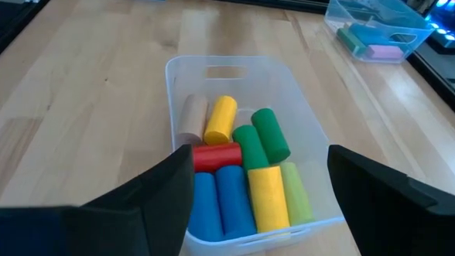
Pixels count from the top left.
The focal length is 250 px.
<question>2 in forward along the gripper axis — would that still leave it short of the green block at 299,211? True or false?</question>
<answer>true</answer>
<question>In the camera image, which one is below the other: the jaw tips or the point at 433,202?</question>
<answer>the point at 433,202</answer>
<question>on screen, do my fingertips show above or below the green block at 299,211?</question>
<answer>above</answer>
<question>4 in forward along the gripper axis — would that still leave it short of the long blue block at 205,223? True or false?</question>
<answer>false</answer>
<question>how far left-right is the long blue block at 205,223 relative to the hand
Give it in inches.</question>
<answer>left: 1.5 in</answer>
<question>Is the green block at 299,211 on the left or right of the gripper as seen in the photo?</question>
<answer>right</answer>
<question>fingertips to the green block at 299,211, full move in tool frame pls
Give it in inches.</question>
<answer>right: 1.8 in, down: 4.1 in and forward: 3.5 in</answer>
